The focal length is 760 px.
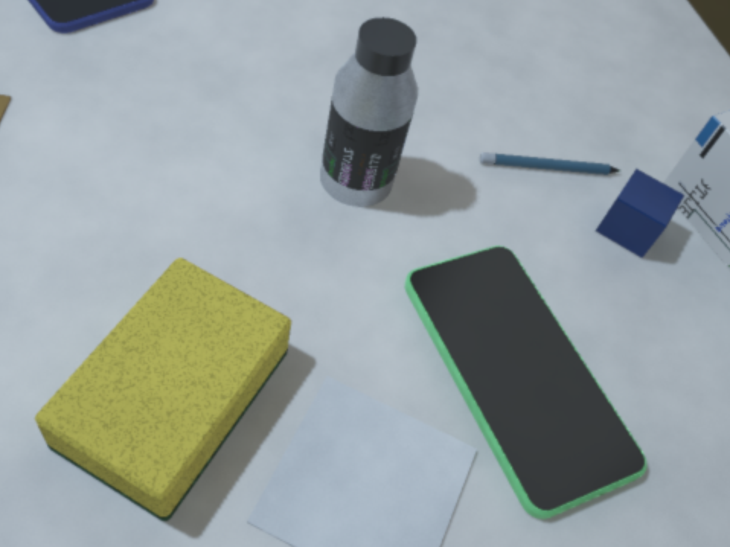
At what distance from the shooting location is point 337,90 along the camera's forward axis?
0.404 meters

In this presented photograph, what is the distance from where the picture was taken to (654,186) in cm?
46.2

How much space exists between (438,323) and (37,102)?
28.3 centimetres

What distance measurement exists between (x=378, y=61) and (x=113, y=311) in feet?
0.614

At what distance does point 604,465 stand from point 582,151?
22.7 cm

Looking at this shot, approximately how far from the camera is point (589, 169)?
19.72 inches

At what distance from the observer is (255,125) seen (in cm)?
48.4

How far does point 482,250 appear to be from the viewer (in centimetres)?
44.5

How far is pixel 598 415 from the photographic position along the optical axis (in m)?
0.395

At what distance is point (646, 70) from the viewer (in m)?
0.579

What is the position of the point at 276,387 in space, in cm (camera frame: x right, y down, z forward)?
(-4.5, 5.8, 38.4)

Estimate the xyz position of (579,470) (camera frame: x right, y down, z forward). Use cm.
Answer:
(10.5, 9.6, 37.6)

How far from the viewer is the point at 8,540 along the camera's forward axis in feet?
1.060

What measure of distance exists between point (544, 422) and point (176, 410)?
18.3 centimetres

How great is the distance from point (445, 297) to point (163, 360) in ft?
0.520

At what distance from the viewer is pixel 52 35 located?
0.502 meters

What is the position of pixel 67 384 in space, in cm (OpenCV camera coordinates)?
(-13.1, 4.9, 33.2)
